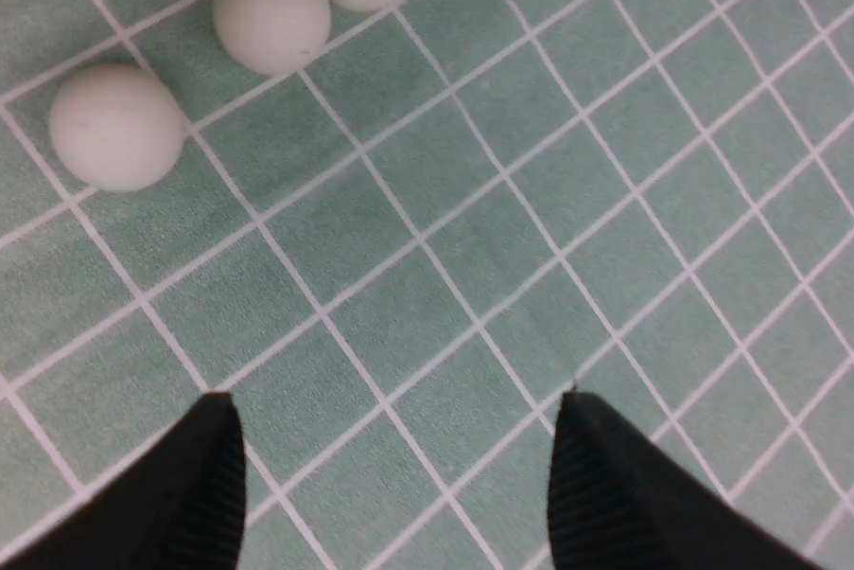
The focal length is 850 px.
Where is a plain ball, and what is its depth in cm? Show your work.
Position in the image: (117, 128)
Edges: (89, 183), (144, 72)
Size in the image = √((144 - 89)² + (183 - 72)²) = 124 px
True size ≈ 3.8 cm
Depth = focal length × true size / size in the image = 850 × 3.8 / 124 = 26.0 cm
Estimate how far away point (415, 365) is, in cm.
30.7
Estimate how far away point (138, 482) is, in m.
0.090
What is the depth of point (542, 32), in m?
0.355
